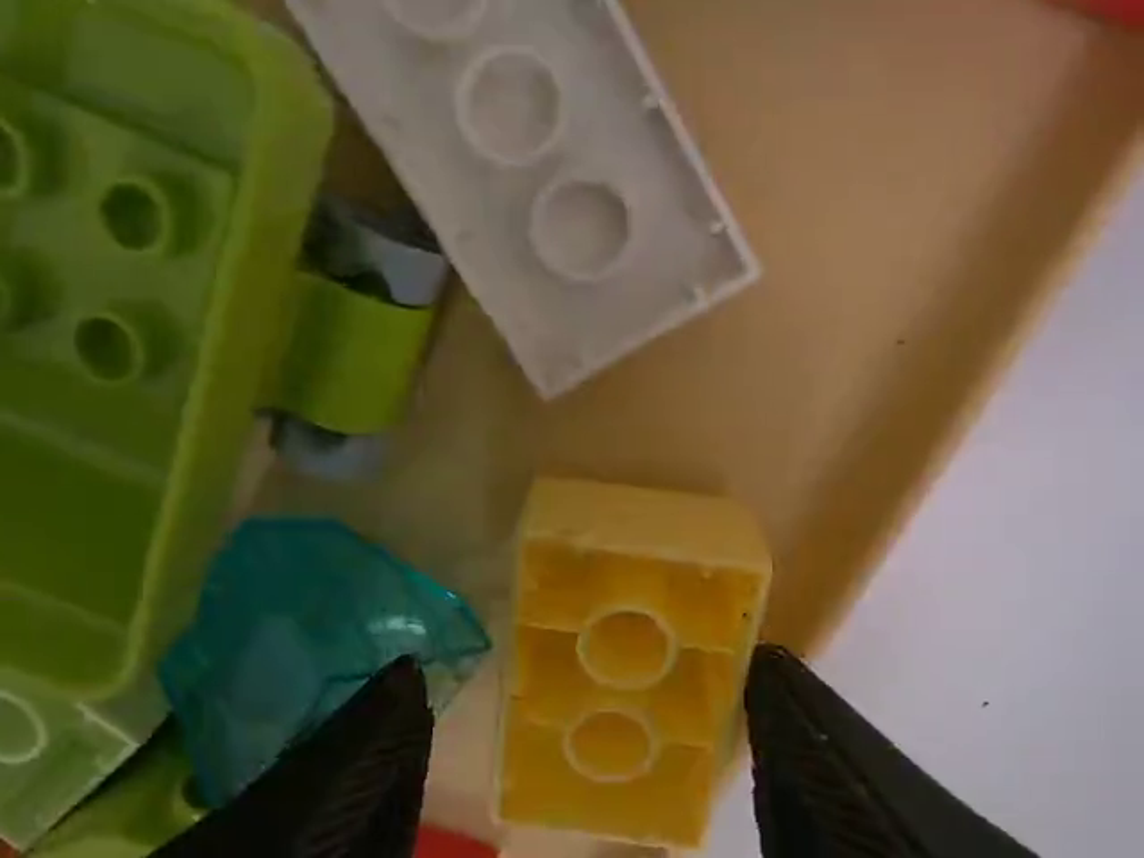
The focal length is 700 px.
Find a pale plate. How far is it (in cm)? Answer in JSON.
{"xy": [535, 161], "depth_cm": 8.4}
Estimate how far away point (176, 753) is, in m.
0.10
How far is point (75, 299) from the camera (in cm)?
8.2
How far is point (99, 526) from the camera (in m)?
0.08
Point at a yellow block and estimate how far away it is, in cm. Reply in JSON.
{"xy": [628, 699], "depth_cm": 9.3}
